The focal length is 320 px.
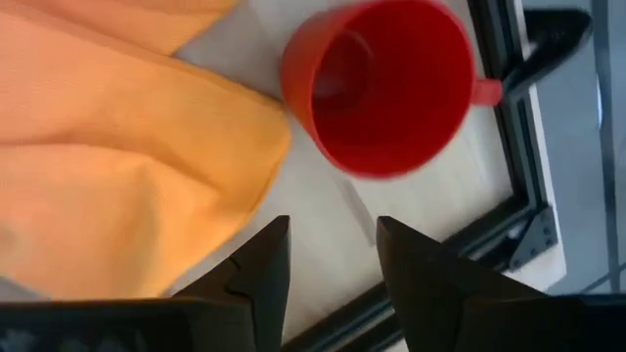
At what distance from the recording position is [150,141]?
19.9 centimetres

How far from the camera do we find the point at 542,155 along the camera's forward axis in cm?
29.9

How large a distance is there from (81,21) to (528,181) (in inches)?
14.50

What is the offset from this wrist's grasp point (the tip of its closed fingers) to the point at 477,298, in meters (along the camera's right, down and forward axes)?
(0.021, 0.005, -0.050)

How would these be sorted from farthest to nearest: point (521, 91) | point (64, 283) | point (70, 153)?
1. point (521, 91)
2. point (64, 283)
3. point (70, 153)

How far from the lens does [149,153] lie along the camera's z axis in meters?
0.200

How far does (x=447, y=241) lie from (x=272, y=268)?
0.293m

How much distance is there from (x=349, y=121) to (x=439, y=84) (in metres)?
0.066

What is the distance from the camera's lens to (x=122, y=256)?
0.226 metres

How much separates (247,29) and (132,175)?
118 millimetres

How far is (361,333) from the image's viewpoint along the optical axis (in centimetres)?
32.9

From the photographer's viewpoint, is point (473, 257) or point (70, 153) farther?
point (473, 257)

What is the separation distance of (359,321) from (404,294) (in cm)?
26.2

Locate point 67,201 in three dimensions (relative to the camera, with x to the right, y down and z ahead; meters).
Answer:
(-0.159, 0.017, 0.206)

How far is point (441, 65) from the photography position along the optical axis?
17.2 cm

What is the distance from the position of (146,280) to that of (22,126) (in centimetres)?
11.6

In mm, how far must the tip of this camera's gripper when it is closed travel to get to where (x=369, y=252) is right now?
202

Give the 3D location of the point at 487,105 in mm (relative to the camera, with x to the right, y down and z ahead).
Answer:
(105, -42, 189)

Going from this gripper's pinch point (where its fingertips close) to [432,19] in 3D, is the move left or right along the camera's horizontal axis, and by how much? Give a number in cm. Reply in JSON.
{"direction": "right", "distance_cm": 4.8}

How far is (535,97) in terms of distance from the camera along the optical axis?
0.877 feet

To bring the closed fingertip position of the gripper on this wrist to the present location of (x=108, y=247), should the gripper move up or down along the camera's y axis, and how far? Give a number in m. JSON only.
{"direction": "down", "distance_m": 0.033}

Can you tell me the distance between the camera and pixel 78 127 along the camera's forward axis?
18.7cm

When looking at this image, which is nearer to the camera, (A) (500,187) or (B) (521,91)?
(B) (521,91)

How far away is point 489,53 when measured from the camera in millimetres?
244

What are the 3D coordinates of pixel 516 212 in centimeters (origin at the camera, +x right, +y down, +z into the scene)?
(20.5, 3.7, 31.7)

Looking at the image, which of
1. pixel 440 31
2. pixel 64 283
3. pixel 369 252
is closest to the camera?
pixel 440 31

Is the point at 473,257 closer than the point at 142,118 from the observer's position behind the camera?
No
